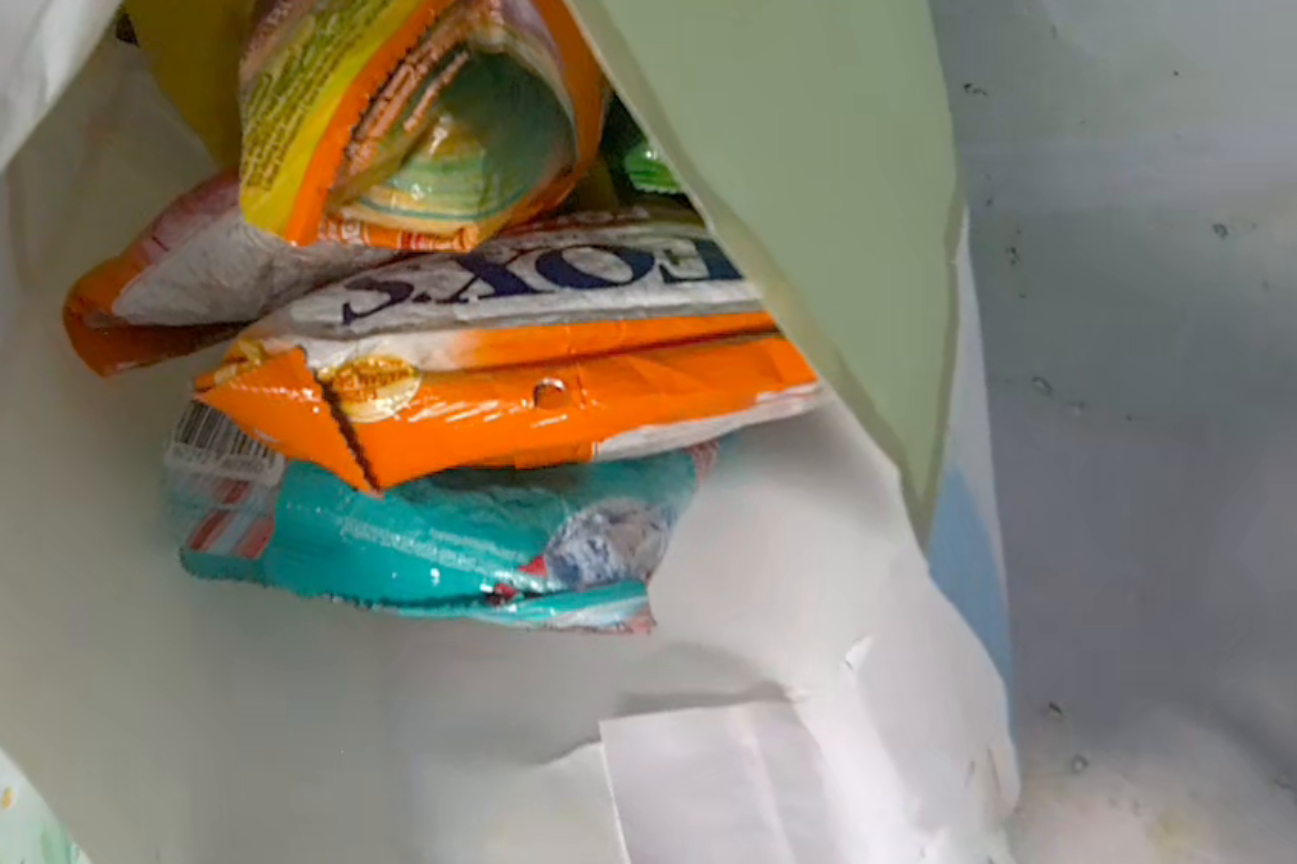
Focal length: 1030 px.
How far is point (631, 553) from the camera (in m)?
0.18
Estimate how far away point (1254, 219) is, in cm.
22.9
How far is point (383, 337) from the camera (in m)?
0.17
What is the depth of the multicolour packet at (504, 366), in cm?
16.0
